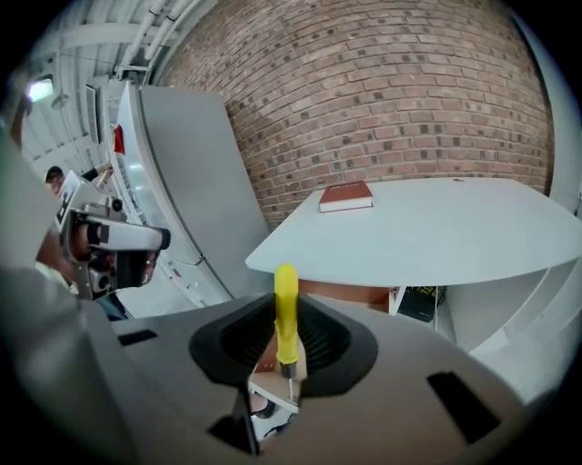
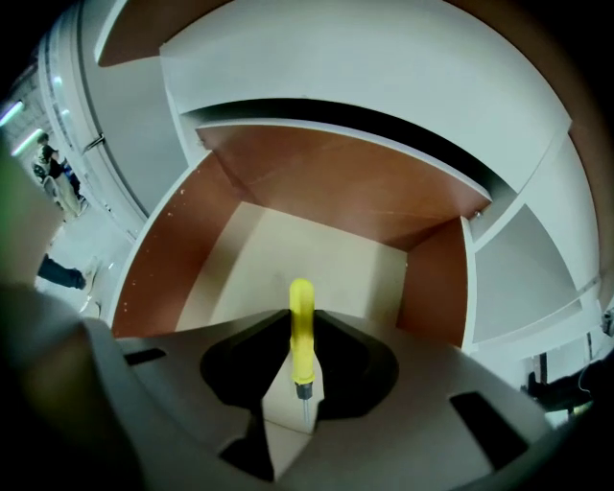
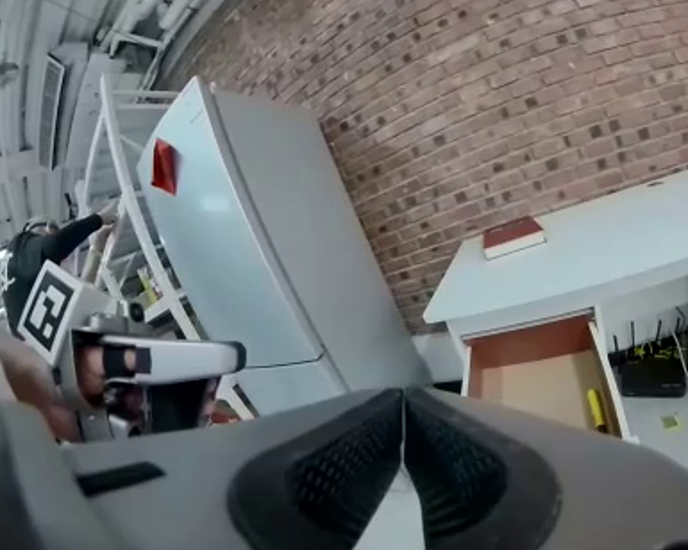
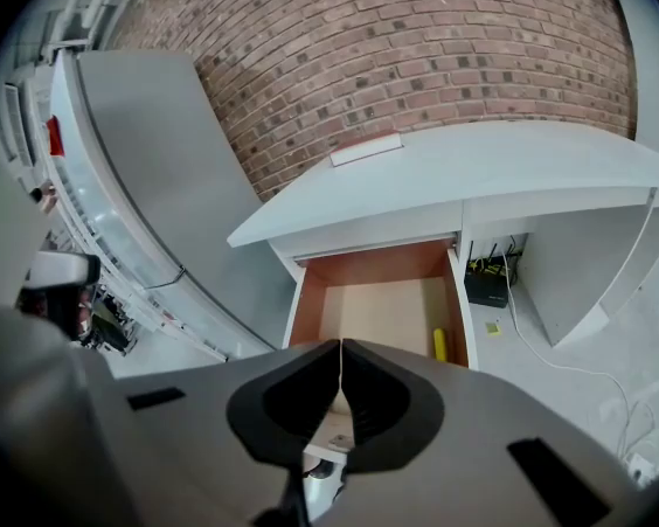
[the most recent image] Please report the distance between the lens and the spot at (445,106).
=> 0.424 metres
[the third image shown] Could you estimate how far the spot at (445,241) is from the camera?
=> 1.055 metres
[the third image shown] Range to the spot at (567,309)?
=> 0.417 metres
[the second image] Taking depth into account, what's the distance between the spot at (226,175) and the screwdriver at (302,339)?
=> 0.213 metres
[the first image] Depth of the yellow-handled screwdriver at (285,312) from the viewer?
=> 0.104 metres
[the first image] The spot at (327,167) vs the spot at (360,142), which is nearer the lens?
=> the spot at (360,142)
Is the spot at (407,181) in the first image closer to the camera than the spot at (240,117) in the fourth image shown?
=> yes
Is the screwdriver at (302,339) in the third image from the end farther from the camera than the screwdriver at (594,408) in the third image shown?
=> no
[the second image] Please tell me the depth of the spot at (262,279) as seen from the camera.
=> 0.182 metres
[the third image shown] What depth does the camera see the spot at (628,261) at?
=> 0.308 metres
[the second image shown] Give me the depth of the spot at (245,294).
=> 0.174 metres
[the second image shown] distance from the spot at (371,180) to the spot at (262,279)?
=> 0.167 metres
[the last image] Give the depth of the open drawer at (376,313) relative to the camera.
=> 0.360 metres
